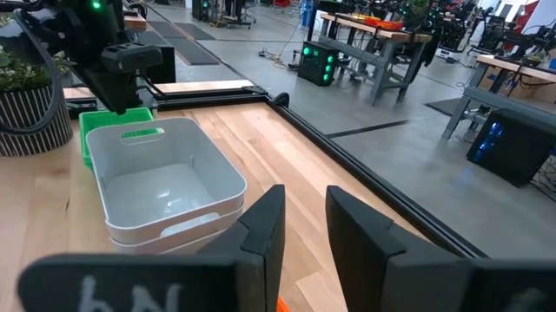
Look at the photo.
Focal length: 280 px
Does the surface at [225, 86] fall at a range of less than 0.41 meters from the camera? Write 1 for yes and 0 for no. 0
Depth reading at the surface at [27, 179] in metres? 0.45 meters
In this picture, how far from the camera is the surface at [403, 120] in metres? 3.63 meters
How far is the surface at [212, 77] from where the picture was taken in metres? 3.61 meters
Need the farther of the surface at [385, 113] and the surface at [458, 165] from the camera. the surface at [385, 113]
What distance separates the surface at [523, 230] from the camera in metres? 2.09 meters
